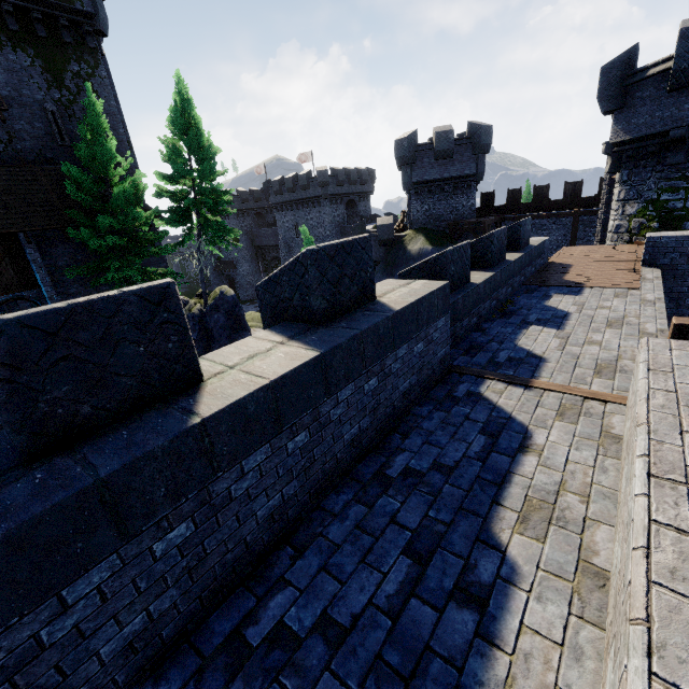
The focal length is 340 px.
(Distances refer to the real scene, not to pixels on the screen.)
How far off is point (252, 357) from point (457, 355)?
15.5 feet

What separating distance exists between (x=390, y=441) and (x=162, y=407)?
2991 mm

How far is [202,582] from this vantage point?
2.87 metres

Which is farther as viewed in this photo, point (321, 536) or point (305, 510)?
point (305, 510)

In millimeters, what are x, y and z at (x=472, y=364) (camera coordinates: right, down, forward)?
(2465, 385, 6656)

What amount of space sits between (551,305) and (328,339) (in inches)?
311

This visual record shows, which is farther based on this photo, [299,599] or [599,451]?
[599,451]

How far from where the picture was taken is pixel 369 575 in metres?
3.09

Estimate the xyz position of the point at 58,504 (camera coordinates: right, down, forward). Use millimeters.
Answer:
(-1663, 930, 2004)

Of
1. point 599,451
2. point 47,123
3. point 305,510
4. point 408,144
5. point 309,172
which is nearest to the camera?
point 305,510

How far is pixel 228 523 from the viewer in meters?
2.99

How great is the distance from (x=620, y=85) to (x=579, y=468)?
760 inches

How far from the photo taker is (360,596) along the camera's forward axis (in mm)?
2934

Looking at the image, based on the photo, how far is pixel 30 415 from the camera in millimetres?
2336

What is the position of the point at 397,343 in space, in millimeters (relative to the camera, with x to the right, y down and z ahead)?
(750, -8, 4852)

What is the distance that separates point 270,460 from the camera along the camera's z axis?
327 cm

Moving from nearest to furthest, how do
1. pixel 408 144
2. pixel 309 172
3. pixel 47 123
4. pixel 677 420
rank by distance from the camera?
1. pixel 677 420
2. pixel 47 123
3. pixel 408 144
4. pixel 309 172

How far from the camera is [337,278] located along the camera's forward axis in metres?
4.60

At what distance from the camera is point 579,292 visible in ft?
33.1

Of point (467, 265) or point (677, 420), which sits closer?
point (677, 420)

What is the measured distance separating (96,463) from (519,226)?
1273 cm

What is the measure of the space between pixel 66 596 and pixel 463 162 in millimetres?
30140

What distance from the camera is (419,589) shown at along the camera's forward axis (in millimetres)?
2932
